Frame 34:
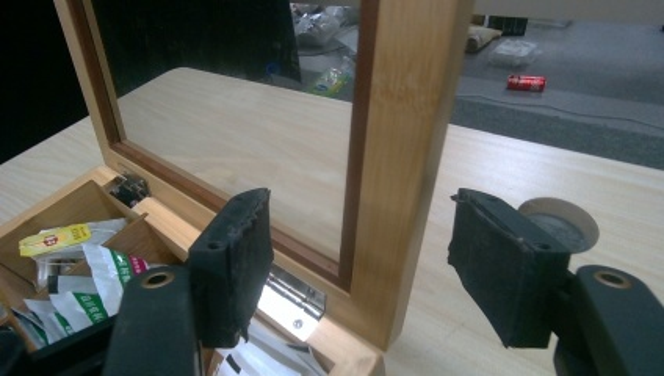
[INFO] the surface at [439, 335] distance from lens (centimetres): 19.4
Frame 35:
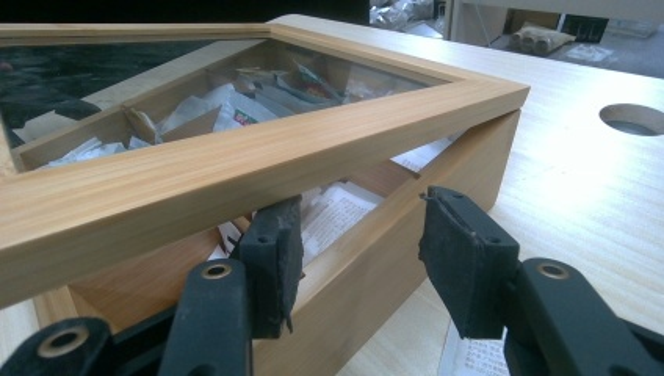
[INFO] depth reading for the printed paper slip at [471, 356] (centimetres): 16.7
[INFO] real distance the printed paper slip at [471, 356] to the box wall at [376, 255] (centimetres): 8.1
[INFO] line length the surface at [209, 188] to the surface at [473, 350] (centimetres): 15.9
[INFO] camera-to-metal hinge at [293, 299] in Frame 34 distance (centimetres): 14.1
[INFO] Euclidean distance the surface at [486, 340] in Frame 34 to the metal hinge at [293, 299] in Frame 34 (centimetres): 11.9
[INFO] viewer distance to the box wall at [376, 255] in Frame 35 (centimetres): 13.8
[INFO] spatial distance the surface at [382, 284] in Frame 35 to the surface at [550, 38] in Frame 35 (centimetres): 195.1
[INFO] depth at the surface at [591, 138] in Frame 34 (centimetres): 115.2
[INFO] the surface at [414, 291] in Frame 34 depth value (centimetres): 21.5
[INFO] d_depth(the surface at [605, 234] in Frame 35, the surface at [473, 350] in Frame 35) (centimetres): 3.9
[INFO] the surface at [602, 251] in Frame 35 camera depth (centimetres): 20.0
